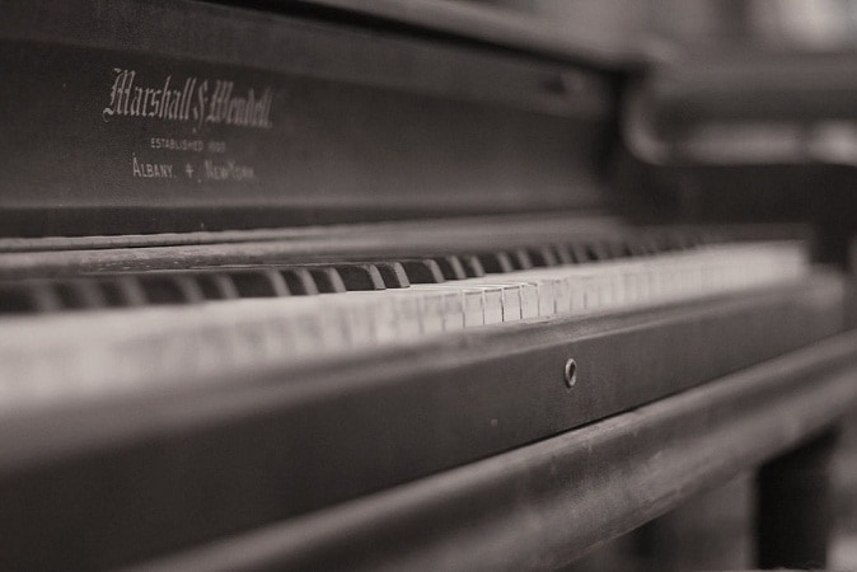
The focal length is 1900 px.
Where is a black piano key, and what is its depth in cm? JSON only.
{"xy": [171, 289], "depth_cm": 145.0}
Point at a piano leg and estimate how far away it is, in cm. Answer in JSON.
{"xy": [796, 506], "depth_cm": 258.6}
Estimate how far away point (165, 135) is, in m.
1.870
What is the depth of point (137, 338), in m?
1.300
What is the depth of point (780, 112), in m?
3.517
